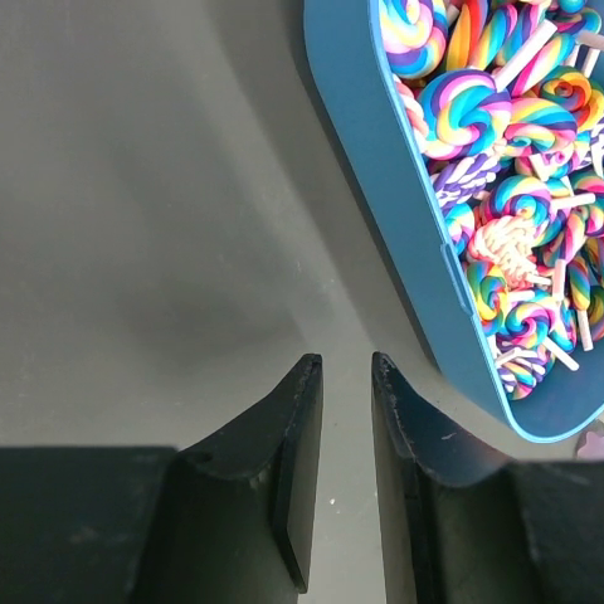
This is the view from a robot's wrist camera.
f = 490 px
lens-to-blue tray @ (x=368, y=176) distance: 14.3 cm
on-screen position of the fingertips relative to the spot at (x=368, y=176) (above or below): Below
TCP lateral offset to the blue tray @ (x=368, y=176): Right: 0.6 cm
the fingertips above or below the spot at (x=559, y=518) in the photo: Above
